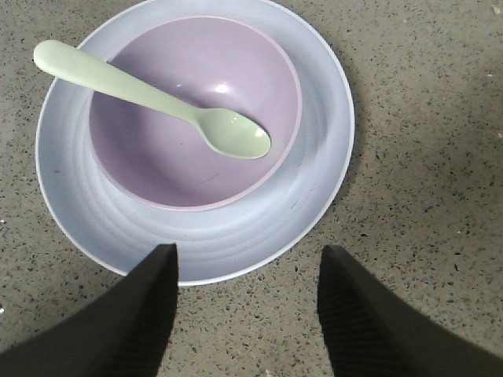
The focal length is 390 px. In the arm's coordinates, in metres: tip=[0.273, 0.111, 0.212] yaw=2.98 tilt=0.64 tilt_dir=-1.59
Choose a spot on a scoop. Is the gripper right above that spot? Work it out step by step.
Scoop: at (233, 135)
Going straight down, the gripper lands at: (270, 277)
Offset right in the image ≈ -0.026 m
Offset up in the image ≈ 0.096 m
Image right, in the arm's axes = (cos(yaw), sin(yaw)) = (cos(2.98), sin(2.98)) = (-0.987, 0.161)
Image up, in the arm's axes = (-sin(yaw), cos(yaw)) = (-0.161, -0.987)
Move = offset right × image right + offset up × image up = -0.026 × (-0.987, 0.161) + 0.096 × (-0.161, -0.987) = (0.010, -0.099) m
Target = tip + move = (0.273, 0.111) + (0.010, -0.099) = (0.283, 0.012) m
Distance to move = √(0.010² + (-0.099)²) = 0.100 m
Lined up (within 0.02 m)? 0.100 ≥ 0.02, so no
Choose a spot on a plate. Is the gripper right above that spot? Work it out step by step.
Plate: at (224, 243)
Going straight down, the gripper lands at: (270, 277)
Offset right in the image ≈ -0.029 m
Offset up in the image ≈ 0.021 m
Image right, in the arm's axes = (cos(yaw), sin(yaw)) = (cos(2.98), sin(2.98)) = (-0.987, 0.161)
Image up, in the arm's axes = (-sin(yaw), cos(yaw)) = (-0.161, -0.987)
Move = offset right × image right + offset up × image up = -0.029 × (-0.987, 0.161) + 0.021 × (-0.161, -0.987) = (0.025, -0.025) m
Target = tip + move = (0.273, 0.111) + (0.025, -0.025) = (0.298, 0.086) m
Distance to move = √(0.025² + (-0.025)²) = 0.035 m
Lined up (within 0.02 m)? 0.035 ≥ 0.02, so no
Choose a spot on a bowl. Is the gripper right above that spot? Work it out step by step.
Bowl: at (210, 60)
Going straight down, the gripper lands at: (270, 277)
Offset right in the image ≈ -0.044 m
Offset up in the image ≈ 0.154 m
Image right, in the arm's axes = (cos(yaw), sin(yaw)) = (cos(2.98), sin(2.98)) = (-0.987, 0.161)
Image up, in the arm's axes = (-sin(yaw), cos(yaw)) = (-0.161, -0.987)
Move = offset right × image right + offset up × image up = -0.044 × (-0.987, 0.161) + 0.154 × (-0.161, -0.987) = (0.019, -0.159) m
Target = tip + move = (0.273, 0.111) + (0.019, -0.159) = (0.292, -0.048) m
Distance to move = √(0.019² + (-0.159)²) = 0.160 m
Lined up (within 0.02 m)? 0.160 ≥ 0.02, so no
